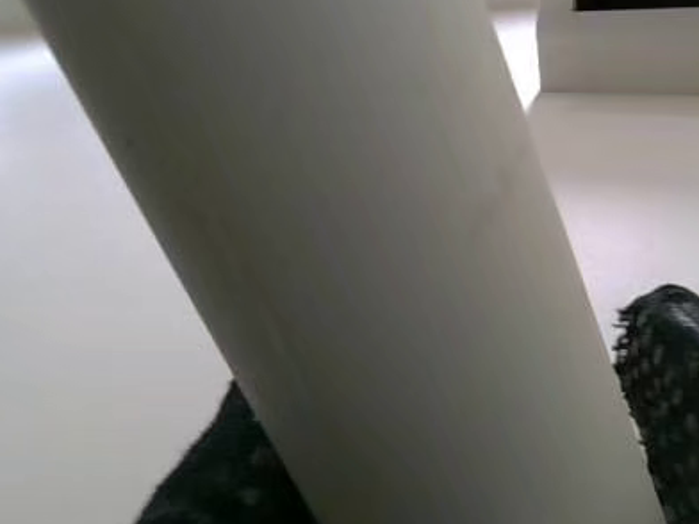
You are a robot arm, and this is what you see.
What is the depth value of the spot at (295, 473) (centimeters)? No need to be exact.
6 centimeters from the camera.

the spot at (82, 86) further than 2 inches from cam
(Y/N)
Y

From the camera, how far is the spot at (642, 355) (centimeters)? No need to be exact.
Depth: 8 centimeters.

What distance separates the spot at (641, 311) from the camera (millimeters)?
It's 83 millimeters away.

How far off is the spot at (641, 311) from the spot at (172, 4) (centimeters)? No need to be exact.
Looks like 6 centimeters.

